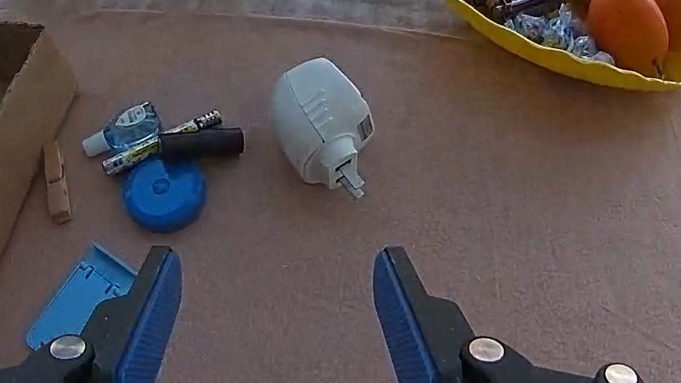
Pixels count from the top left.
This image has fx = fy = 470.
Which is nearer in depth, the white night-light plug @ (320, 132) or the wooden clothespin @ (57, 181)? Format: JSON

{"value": "white night-light plug"}

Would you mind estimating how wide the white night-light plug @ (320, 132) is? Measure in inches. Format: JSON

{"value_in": 2.1}

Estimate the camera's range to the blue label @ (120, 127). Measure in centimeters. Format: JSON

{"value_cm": 30.0}

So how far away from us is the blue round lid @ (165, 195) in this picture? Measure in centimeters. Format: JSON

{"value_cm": 27.1}

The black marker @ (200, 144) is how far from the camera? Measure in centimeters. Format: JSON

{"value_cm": 28.1}

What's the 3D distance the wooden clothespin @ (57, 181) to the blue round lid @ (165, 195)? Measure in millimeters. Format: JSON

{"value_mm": 80}

